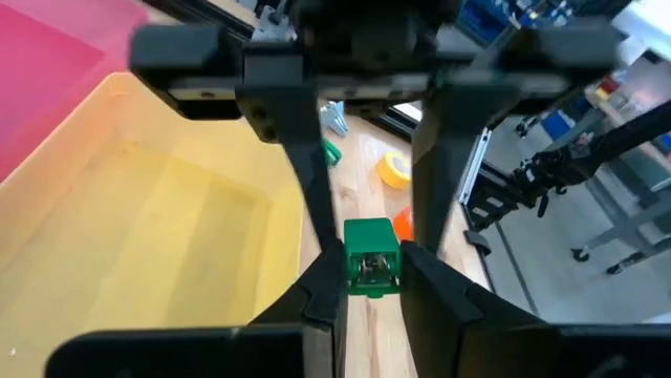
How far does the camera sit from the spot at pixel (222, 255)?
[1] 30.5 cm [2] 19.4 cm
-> [1]
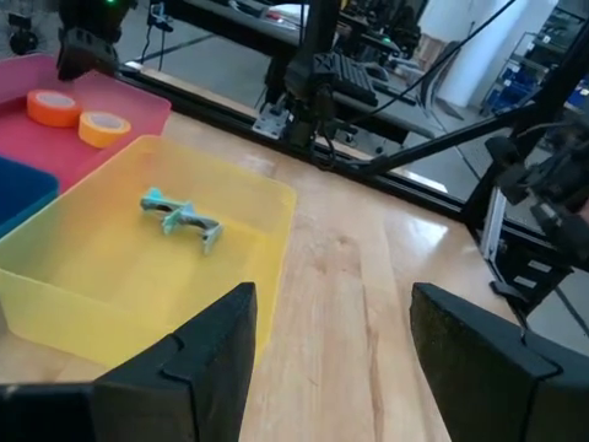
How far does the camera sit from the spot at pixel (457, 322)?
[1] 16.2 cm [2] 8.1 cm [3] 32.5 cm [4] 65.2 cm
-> [2]
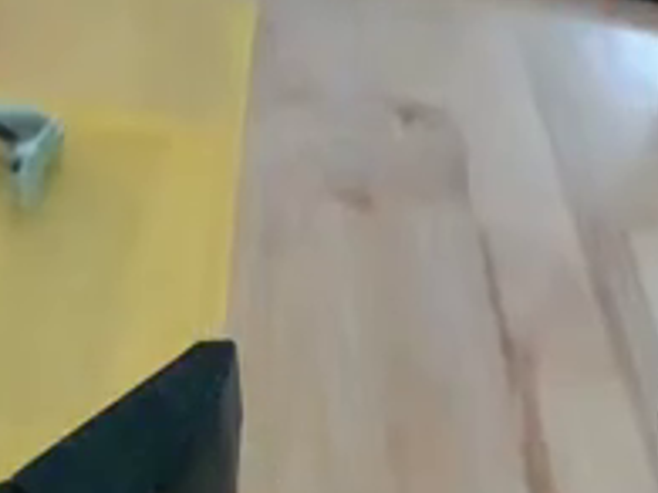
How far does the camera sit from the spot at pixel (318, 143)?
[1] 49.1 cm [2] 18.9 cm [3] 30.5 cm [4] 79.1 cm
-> [1]
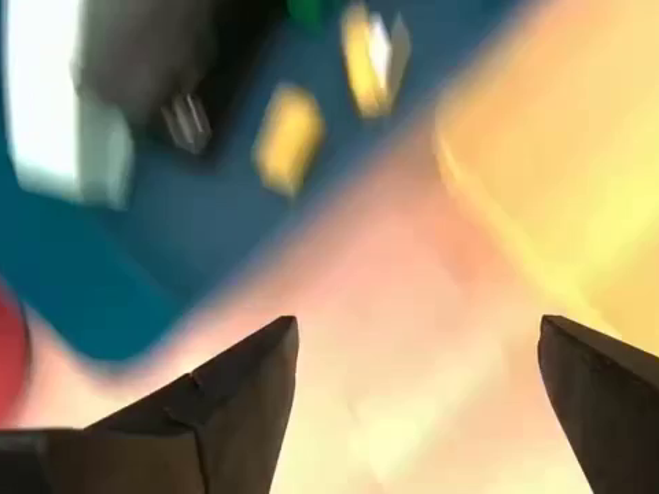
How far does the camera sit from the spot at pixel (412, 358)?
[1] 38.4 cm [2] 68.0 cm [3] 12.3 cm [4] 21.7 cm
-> [4]
